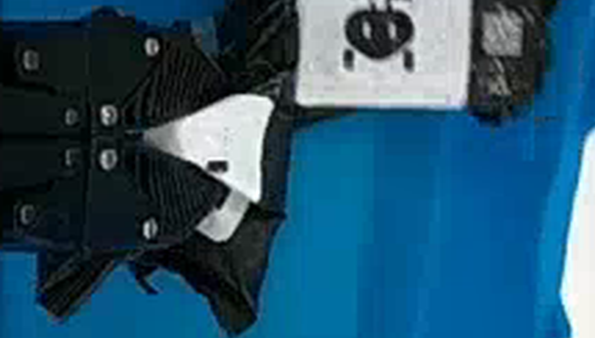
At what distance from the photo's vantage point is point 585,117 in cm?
21.8

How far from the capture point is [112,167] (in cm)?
15.1

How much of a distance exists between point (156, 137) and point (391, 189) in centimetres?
14.5

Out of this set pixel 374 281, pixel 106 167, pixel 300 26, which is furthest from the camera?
pixel 374 281

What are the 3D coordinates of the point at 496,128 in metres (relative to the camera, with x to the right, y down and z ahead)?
(0.087, -0.017, 0.251)

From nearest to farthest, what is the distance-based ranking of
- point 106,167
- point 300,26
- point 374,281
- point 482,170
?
point 106,167 → point 300,26 → point 482,170 → point 374,281

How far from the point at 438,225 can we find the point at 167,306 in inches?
4.95

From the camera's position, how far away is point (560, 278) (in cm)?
23.7

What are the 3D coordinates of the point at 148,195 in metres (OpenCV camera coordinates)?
(-0.036, 0.006, 0.157)

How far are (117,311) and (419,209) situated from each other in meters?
0.136

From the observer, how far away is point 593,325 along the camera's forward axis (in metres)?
0.351

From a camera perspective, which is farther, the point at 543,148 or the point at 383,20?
the point at 543,148

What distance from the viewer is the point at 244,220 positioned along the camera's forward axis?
7.92 inches

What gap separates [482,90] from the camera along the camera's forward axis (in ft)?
0.690

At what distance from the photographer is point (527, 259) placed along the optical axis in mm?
241

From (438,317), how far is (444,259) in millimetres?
29

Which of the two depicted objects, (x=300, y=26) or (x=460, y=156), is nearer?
(x=300, y=26)

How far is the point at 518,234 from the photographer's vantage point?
0.800ft

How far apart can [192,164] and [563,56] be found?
147 mm

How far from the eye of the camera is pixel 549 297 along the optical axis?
0.782ft

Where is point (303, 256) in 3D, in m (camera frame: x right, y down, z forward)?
(0.004, 0.039, 0.275)

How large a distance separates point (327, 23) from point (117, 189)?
88 millimetres

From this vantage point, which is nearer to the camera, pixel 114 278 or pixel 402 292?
pixel 114 278
